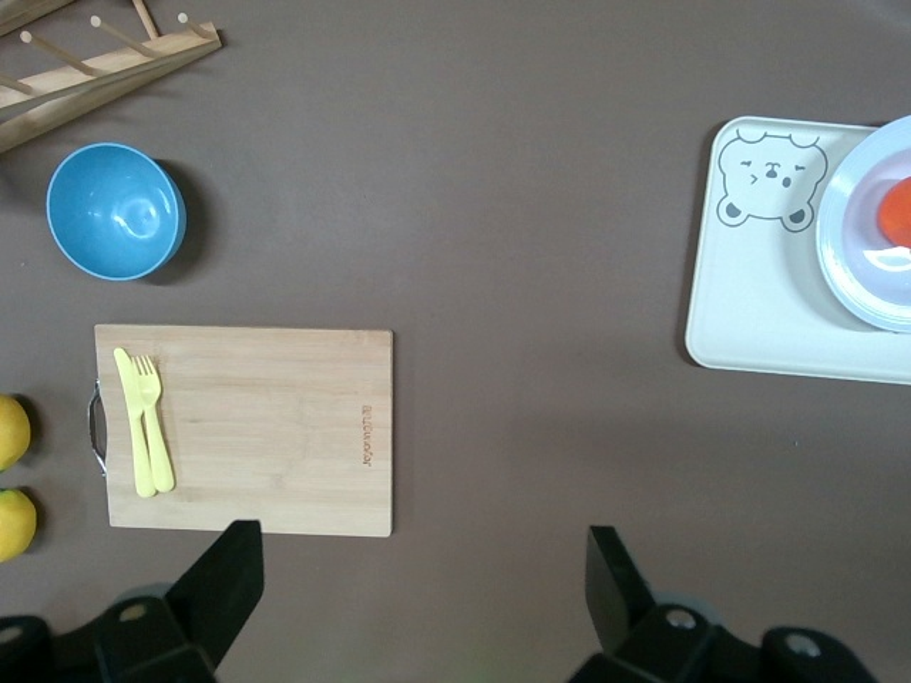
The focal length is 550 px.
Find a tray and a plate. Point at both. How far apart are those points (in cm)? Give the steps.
Tray: at (766, 313), depth ≈ 60.4 cm
Plate: at (864, 269), depth ≈ 59.7 cm
Gap in the image plane ≈ 11.5 cm
Depth gap = 60.4 − 59.7 = 0.7 cm
Total distance = √(gap in the image plane² + depth gap²) = √(11.5² + 0.7²) = 11.5 cm
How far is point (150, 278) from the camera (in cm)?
60.7
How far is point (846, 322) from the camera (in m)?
0.605
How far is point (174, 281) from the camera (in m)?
0.607
